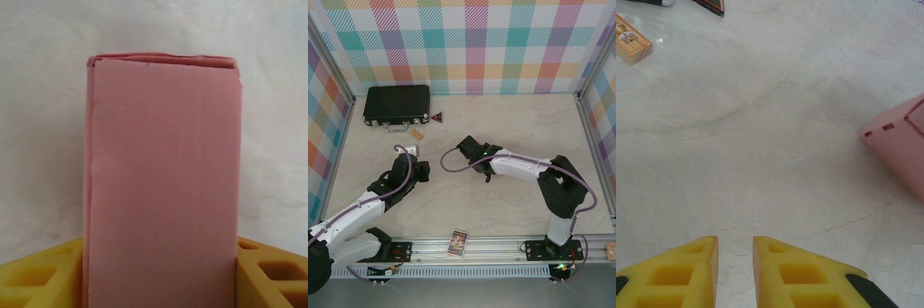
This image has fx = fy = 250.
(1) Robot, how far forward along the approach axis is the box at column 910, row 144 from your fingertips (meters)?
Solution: About 0.151 m.
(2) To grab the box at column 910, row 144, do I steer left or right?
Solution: Right.
